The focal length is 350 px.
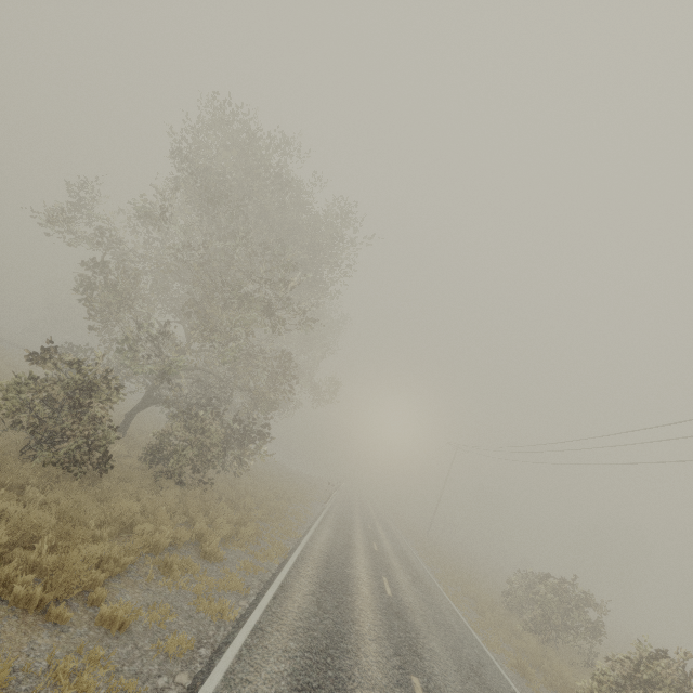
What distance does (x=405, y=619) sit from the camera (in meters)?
10.7

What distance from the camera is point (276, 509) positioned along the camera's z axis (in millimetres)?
18188

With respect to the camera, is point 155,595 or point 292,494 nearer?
point 155,595

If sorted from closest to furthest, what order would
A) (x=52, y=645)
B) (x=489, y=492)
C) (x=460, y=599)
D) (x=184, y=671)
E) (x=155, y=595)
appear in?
(x=52, y=645) < (x=184, y=671) < (x=155, y=595) < (x=460, y=599) < (x=489, y=492)

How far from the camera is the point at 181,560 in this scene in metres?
8.03

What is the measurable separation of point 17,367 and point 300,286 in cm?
2049

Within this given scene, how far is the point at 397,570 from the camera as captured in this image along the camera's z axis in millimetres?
17047

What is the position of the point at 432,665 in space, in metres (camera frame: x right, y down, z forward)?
(2.11, 7.83, 8.51)

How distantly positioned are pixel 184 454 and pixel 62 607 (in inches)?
336

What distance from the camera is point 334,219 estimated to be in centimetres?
1944

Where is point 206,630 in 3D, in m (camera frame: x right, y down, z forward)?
(-2.56, 5.19, 6.33)

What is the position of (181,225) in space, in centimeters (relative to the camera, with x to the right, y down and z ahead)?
(-741, -541, 1554)

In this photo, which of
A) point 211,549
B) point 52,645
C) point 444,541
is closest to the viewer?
point 52,645

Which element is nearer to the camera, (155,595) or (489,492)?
(155,595)

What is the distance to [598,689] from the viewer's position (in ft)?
30.0

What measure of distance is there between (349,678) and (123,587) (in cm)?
451

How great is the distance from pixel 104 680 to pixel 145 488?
863cm

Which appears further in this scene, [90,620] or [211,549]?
[211,549]

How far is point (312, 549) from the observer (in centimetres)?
1398

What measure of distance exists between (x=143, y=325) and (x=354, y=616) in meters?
12.5

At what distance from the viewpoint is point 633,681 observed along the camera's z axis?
29.6 feet

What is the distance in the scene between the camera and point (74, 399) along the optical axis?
9.81m
